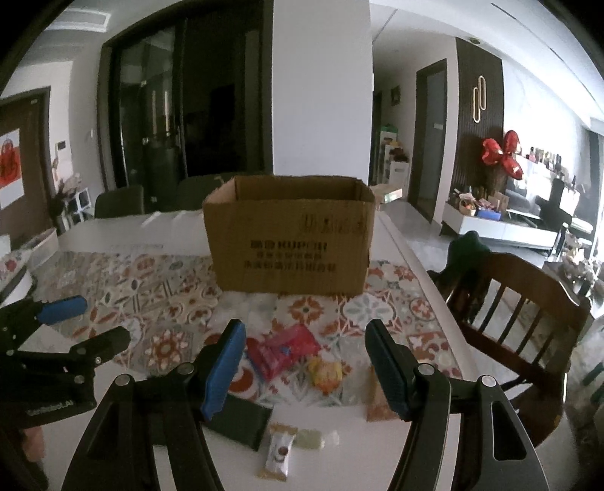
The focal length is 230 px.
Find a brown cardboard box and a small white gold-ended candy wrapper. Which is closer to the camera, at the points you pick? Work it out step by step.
Brown cardboard box: pixel (282, 234), depth: about 30.1 cm
Small white gold-ended candy wrapper: pixel (282, 433), depth: about 16.9 cm
Depths: 16.9 < 30.1
Closer: small white gold-ended candy wrapper
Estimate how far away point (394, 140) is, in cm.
338.7
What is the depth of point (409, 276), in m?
0.40
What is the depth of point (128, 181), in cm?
150.8
